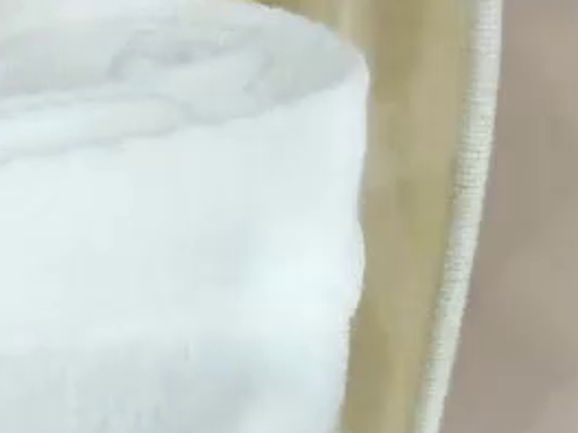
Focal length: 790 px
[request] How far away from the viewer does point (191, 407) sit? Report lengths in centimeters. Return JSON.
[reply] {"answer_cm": 8.9}
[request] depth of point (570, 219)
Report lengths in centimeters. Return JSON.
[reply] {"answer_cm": 32.7}
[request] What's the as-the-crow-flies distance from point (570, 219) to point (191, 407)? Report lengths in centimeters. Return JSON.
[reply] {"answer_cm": 27.3}
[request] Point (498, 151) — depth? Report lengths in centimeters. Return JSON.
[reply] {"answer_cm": 31.3}
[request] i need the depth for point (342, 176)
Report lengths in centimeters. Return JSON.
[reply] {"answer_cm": 9.6}
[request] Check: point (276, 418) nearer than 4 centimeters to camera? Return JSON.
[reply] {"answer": false}
